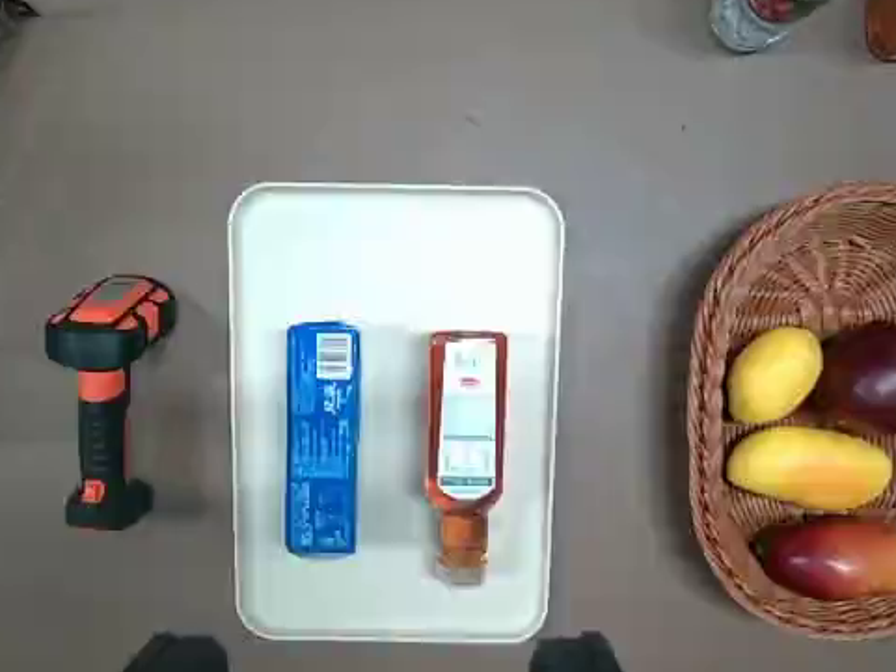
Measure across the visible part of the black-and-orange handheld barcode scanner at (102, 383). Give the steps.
Physical span ≈ 19.3 cm
Edge pixels: (84, 525), (117, 276)
Span in pixels = √((117 - 84)² + (525 - 276)²) = 251 px
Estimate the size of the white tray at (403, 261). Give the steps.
Physical span ≈ 37.7 cm
Edge pixels: (389, 638), (397, 186)
Span in pixels = √((397 - 389)² + (638 - 186)²) = 452 px
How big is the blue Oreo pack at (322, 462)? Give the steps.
Physical span ≈ 17.6 cm
Edge pixels: (321, 555), (324, 323)
Span in pixels = √((324 - 321)² + (555 - 323)²) = 232 px
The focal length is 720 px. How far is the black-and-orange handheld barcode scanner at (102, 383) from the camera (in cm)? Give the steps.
Distance = focal length × physical span / span in pixels = 720 × 19.3 / 251 = 55.4 cm
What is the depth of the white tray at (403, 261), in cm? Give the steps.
Distance = focal length × physical span / span in pixels = 720 × 37.7 / 452 = 60.1 cm
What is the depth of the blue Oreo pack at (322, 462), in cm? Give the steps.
Distance = focal length × physical span / span in pixels = 720 × 17.6 / 232 = 54.6 cm
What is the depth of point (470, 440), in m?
0.537
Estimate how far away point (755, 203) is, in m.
0.568
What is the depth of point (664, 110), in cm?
55.9
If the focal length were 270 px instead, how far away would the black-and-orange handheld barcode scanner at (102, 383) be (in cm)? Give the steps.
Distance = focal length × physical span / span in pixels = 270 × 19.3 / 251 = 20.8 cm
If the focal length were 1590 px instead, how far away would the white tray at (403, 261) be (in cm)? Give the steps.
Distance = focal length × physical span / span in pixels = 1590 × 37.7 / 452 = 132.6 cm
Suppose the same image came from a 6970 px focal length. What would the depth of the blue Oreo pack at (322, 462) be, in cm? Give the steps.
Distance = focal length × physical span / span in pixels = 6970 × 17.6 / 232 = 528.8 cm
